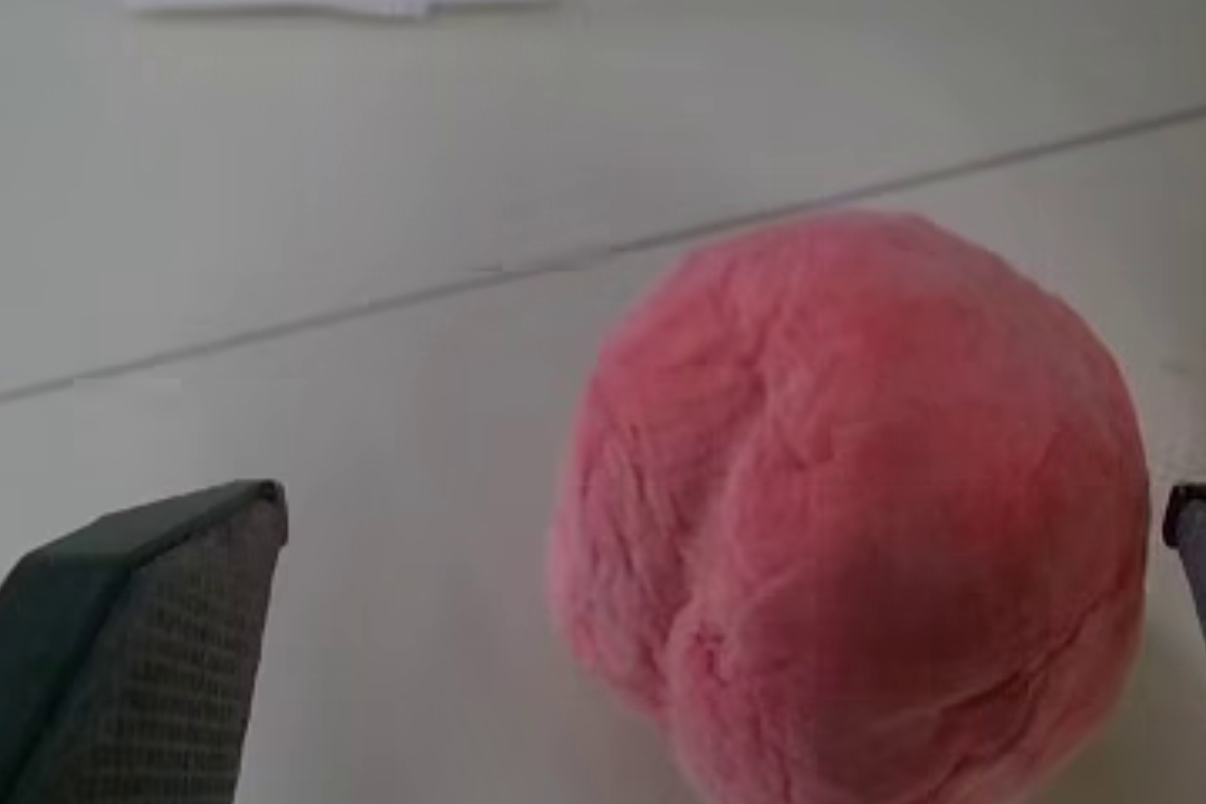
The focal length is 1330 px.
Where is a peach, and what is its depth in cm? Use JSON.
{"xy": [849, 530], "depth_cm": 10.4}
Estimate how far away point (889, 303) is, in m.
0.110
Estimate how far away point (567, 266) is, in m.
0.198
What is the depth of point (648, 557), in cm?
11.9
